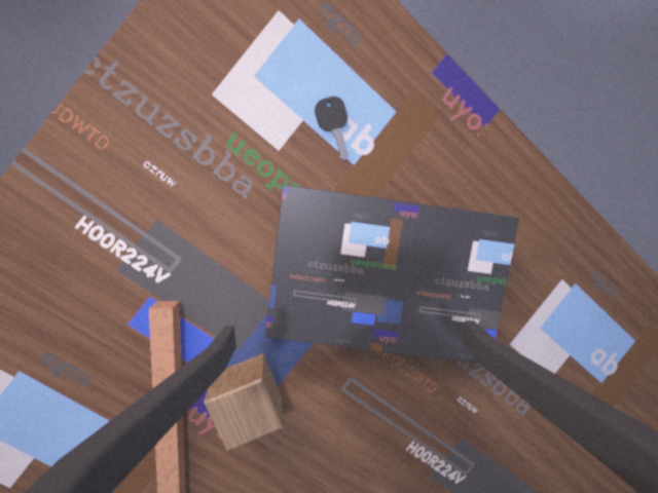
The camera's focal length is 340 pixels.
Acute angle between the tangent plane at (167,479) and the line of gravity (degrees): 90
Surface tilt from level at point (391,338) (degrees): 8
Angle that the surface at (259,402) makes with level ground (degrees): 0
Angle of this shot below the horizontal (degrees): 78
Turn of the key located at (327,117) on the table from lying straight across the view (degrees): 73
